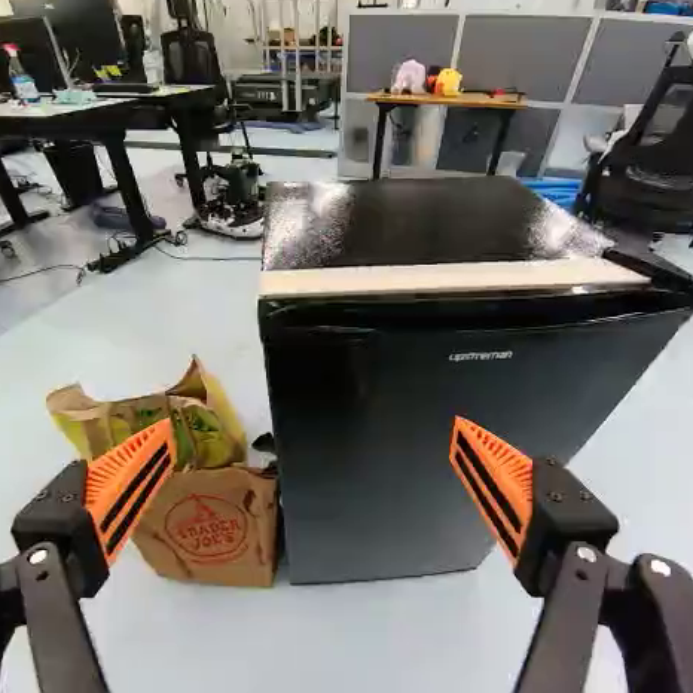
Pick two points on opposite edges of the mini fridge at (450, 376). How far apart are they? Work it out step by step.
Real size ≈ 43.7 cm
Opposite edges: (269, 384), (645, 369)
Size in the image = √((645 − 269)² + (384 − 369)²) = 376 px
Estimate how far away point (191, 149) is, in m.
2.13
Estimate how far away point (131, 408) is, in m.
0.91
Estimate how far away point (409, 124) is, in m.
2.79
